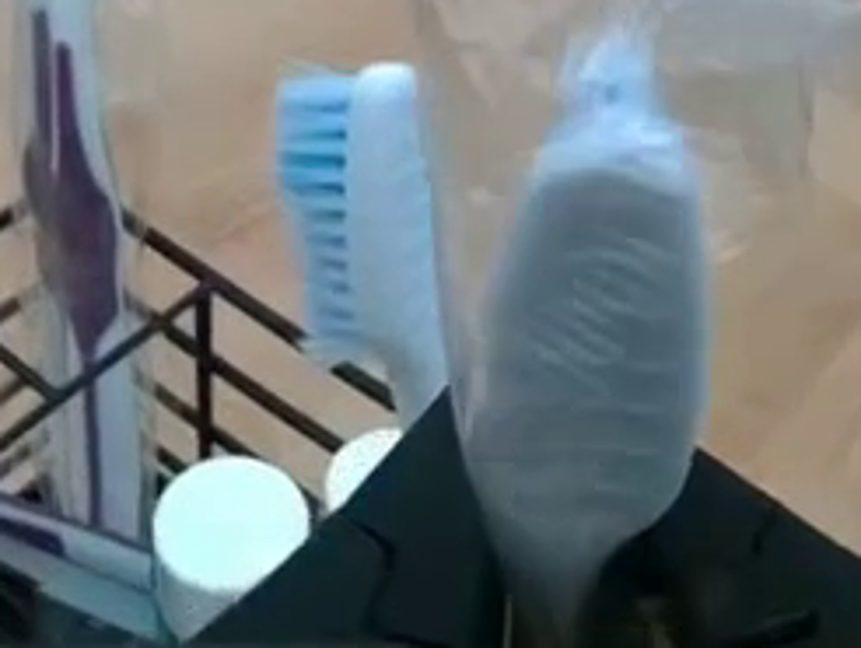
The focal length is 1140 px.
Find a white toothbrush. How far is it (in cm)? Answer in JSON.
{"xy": [586, 422], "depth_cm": 7.4}
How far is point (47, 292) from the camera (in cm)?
19.9
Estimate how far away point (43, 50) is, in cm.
18.1
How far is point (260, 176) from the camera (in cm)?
37.5
